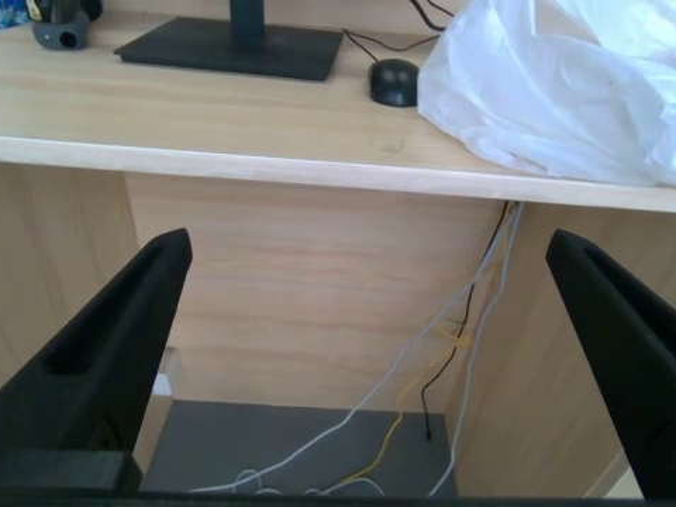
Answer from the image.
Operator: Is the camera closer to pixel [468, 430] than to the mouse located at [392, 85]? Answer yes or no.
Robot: No.
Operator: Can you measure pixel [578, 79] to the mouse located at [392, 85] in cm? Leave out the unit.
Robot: 19.3
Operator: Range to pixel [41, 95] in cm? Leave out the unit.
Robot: 41.9
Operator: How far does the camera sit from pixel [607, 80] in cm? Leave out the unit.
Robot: 26.9
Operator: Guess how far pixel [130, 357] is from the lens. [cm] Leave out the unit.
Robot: 9.1
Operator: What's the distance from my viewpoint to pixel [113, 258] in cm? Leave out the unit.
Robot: 83.6
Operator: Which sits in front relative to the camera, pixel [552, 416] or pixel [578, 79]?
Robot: pixel [578, 79]
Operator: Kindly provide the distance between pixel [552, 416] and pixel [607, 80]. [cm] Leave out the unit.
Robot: 59.4
